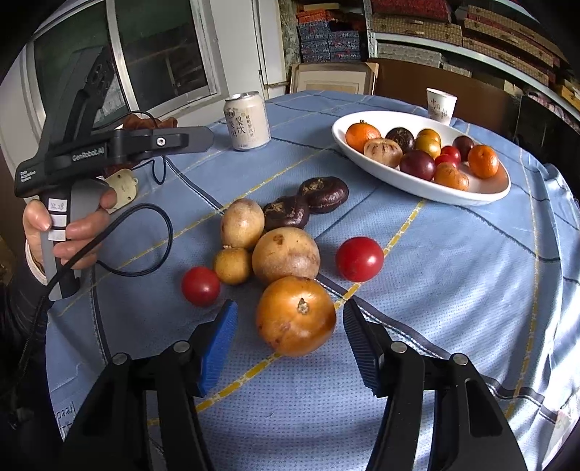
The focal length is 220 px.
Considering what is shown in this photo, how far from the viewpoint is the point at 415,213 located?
191 mm

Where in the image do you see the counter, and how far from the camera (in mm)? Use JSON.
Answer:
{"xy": [452, 290], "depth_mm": 134}

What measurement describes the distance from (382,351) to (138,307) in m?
0.178

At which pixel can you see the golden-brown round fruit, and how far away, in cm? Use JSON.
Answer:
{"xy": [295, 315], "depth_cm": 10.4}

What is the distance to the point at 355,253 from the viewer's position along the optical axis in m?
0.139

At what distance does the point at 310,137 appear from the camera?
0.336 metres

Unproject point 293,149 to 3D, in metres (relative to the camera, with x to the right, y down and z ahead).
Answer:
(0.003, -0.145, 0.310)

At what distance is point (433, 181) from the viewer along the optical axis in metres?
0.189

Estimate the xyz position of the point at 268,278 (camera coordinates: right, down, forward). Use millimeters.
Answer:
(-14, 19, 137)

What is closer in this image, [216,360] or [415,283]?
[216,360]

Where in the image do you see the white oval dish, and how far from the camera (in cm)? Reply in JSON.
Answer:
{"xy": [416, 184], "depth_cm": 17.2}

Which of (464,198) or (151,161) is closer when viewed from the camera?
(464,198)

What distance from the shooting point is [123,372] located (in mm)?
52

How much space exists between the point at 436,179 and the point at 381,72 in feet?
4.273

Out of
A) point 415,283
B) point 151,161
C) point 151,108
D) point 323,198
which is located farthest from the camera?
point 151,108

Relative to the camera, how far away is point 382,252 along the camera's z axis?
0.142 meters

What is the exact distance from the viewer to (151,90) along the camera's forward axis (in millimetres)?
882

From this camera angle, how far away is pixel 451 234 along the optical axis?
169 mm

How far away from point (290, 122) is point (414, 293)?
0.399 m

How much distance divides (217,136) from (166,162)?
4.54 inches
